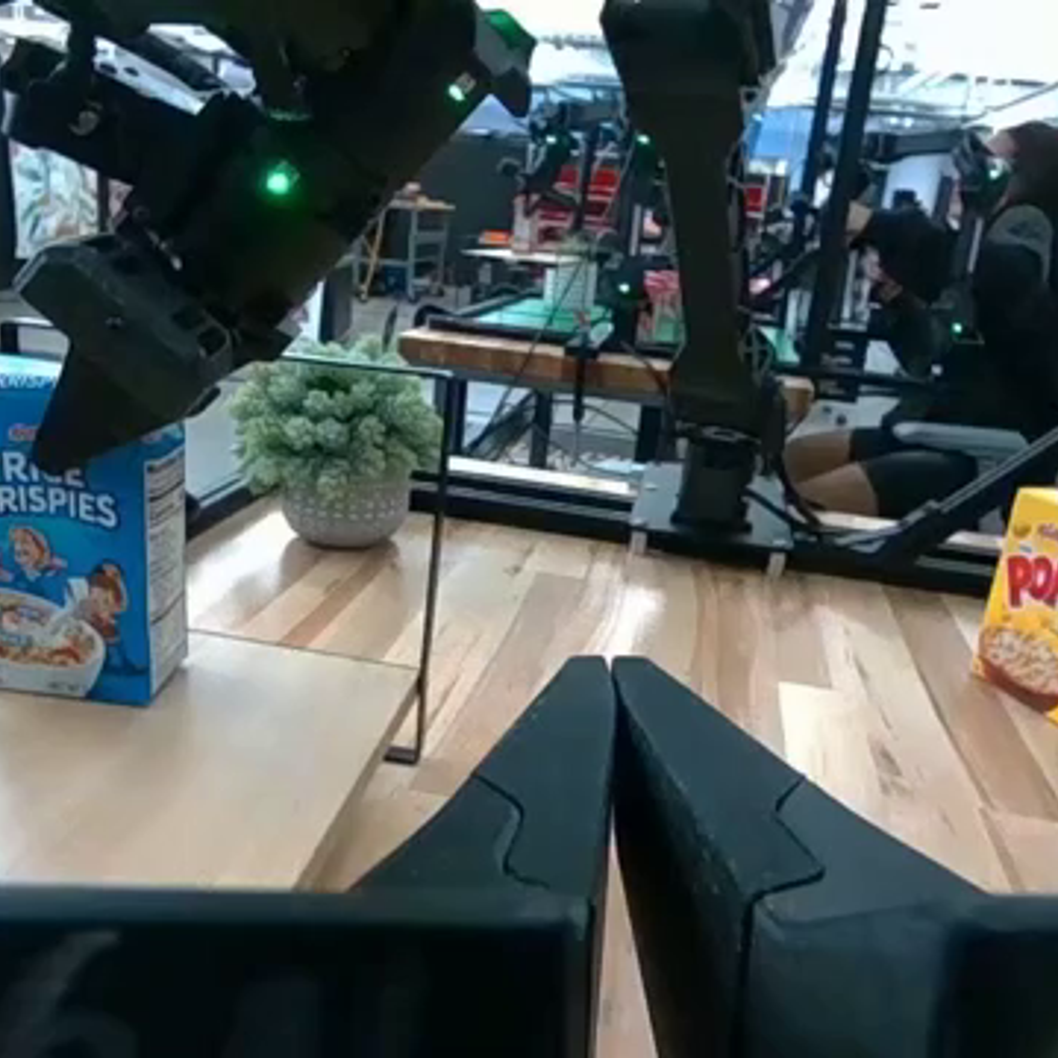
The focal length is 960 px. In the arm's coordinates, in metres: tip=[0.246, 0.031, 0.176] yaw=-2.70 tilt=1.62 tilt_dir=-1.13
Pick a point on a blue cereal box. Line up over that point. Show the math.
Blue cereal box: pixel (72, 539)
Where the gripper would land: below the image
Gap right in the image ~ -0.180 m
Gap up in the image ~ 0.248 m
Image right, in the arm's axes = (cos(yaw), sin(yaw)) = (cos(-2.70), sin(-2.70)) = (-0.904, -0.427)
Image up, in the arm's axes = (-sin(yaw), cos(yaw)) = (0.427, -0.904)
Move = gap right * image right + gap up * image up = -0.180 * (-0.904, -0.427) + 0.248 * (0.427, -0.904) = (0.269, -0.147) m
Goal = tip + move = (0.246, 0.031) + (0.269, -0.147) = (0.515, -0.116) m
Distance to move = sqrt(0.269**2 + (-0.147)**2) = 0.307 m
Lined up already (within 0.02 m)? 0.307 >= 0.02, so no
